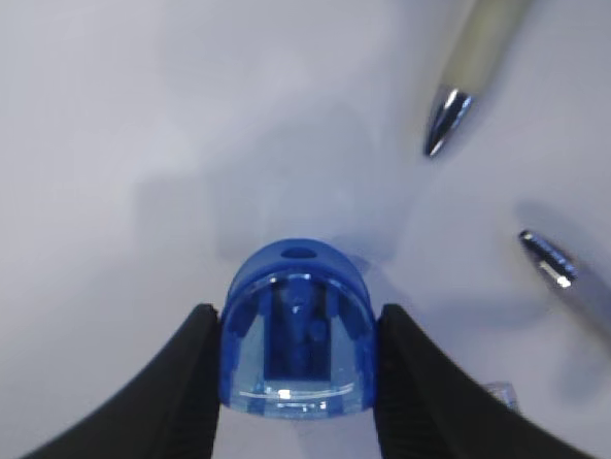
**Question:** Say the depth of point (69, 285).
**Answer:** 143 mm

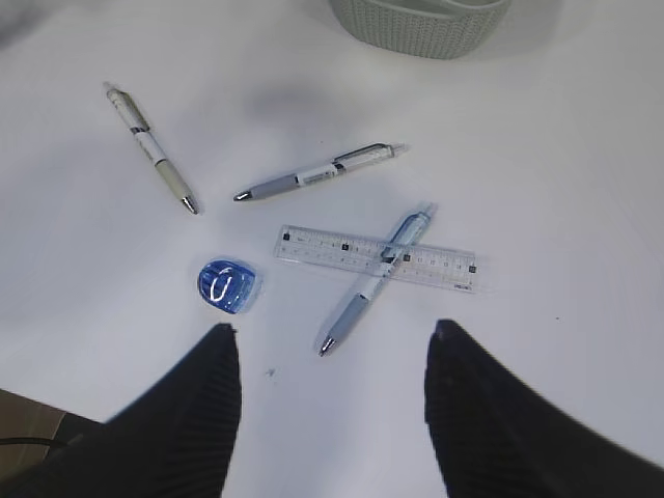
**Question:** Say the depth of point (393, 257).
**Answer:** 399 mm

